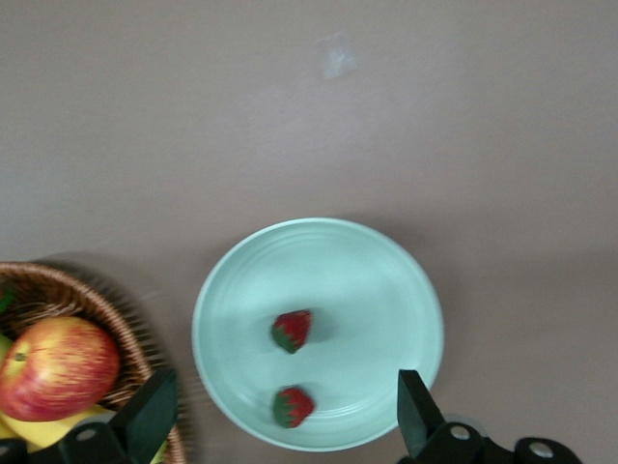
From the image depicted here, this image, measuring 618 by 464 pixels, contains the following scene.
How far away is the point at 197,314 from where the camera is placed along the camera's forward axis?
29.5 centimetres

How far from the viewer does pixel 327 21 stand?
28.1 cm

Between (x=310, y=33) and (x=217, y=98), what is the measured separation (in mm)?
87

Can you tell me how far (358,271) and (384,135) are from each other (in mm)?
110

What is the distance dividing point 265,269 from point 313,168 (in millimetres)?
91

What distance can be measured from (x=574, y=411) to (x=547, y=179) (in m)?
0.205

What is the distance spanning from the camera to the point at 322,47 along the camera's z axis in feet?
0.932

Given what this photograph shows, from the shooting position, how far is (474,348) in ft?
1.048

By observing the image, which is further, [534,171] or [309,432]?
[309,432]

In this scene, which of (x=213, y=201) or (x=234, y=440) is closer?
(x=213, y=201)

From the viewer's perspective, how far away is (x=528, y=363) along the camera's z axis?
320mm

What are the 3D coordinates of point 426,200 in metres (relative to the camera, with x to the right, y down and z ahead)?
(0.092, -0.029, 0.301)

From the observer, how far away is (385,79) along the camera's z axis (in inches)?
11.27

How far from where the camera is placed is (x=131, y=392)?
1.071 feet

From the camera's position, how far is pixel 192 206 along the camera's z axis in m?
0.308

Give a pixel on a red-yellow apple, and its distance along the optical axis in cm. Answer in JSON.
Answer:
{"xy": [56, 365], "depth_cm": 25.7}

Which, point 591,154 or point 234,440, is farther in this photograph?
point 234,440

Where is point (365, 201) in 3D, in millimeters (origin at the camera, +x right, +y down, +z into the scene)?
(43, -28, 302)
